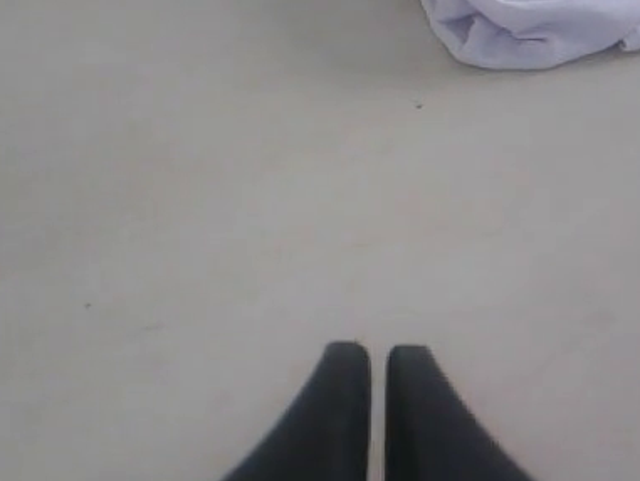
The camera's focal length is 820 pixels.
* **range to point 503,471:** 8.8 cm
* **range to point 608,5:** 40.9 cm
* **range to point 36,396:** 30.3 cm
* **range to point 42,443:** 29.4 cm
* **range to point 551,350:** 32.2 cm
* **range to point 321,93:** 39.5 cm
